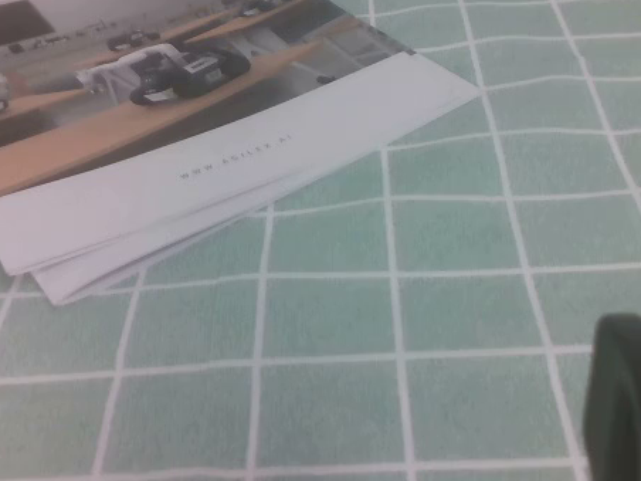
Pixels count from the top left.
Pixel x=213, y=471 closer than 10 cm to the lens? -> no
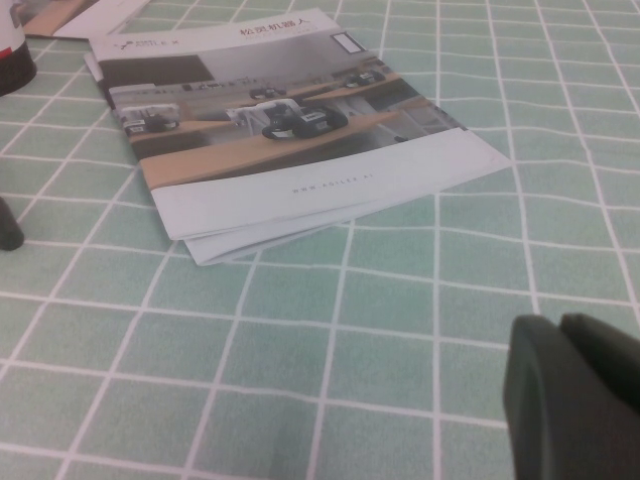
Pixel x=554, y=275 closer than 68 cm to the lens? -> yes
